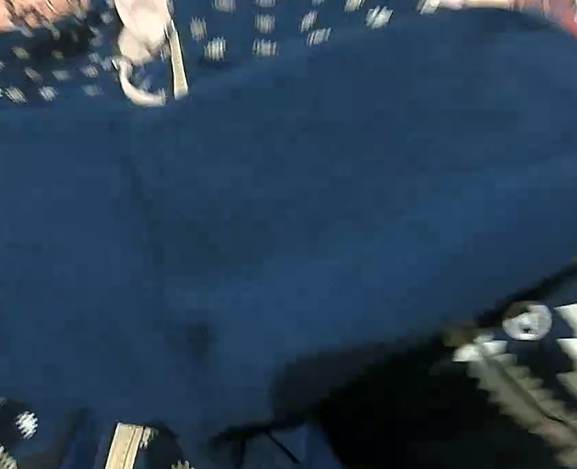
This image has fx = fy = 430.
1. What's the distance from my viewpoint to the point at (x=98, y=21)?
Roughly 31.1 cm
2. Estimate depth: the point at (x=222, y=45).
Roughly 17.4 cm
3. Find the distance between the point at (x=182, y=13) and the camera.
Roughly 18.2 cm
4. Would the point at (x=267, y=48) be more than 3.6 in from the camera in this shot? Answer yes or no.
Yes
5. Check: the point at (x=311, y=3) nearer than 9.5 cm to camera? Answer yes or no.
No
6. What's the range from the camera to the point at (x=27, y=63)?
Roughly 21.8 cm
